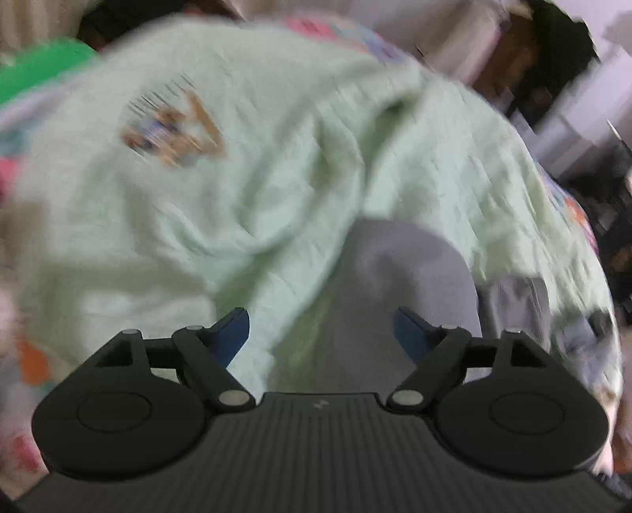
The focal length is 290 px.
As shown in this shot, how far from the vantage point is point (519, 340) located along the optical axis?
0.249 feet

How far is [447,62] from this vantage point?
2.994 ft

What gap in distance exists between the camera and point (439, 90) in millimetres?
464

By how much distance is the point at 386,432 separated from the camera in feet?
0.164

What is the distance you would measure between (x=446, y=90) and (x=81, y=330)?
65.1 cm

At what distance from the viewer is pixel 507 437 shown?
4.2cm

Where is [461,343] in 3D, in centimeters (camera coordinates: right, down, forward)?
(4.4, 3.0, 8.1)

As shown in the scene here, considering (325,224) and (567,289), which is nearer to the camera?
(325,224)

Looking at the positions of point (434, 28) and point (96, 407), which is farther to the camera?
point (434, 28)

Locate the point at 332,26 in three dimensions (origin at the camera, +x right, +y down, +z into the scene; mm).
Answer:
(33, -622, 649)

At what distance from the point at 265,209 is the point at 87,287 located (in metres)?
0.195

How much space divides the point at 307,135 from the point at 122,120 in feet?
0.783

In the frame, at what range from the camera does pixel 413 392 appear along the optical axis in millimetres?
63

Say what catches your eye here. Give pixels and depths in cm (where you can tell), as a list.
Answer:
- pale green sweatshirt (245, 189): 30.2 cm
- colourful patterned bedsheet (572, 213)
- printed emblem (173, 133): 29.1 cm

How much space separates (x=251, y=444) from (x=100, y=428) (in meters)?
0.035

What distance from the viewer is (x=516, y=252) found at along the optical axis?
410 millimetres

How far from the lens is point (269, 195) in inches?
12.20

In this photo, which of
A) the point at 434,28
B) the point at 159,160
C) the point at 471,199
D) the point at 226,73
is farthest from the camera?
the point at 434,28
